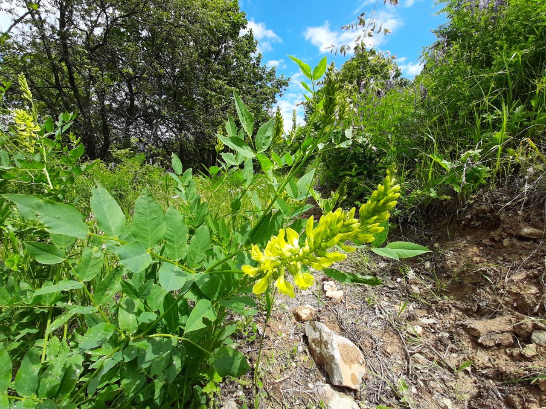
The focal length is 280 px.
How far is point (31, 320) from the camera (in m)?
0.294
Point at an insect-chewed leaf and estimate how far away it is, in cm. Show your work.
Location: (148, 220)
Edge pixels: (146, 188), (150, 247)
Apparent size = sqrt((150 - 146)^2 + (247 - 188)^2) = 59 px
Real size ≈ 4.6 cm
Depth = focal length * real size / apparent size = 280 * 4.6 / 59 = 21.8 cm
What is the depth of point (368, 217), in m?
0.196
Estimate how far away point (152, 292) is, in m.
0.251
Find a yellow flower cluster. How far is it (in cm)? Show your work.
Location: (320, 242)
Edge pixels: (252, 289), (399, 194)
Apparent size = sqrt((399 - 252)^2 + (289 - 194)^2) = 175 px
Real size ≈ 11.8 cm
Depth = focal length * real size / apparent size = 280 * 11.8 / 175 = 18.9 cm
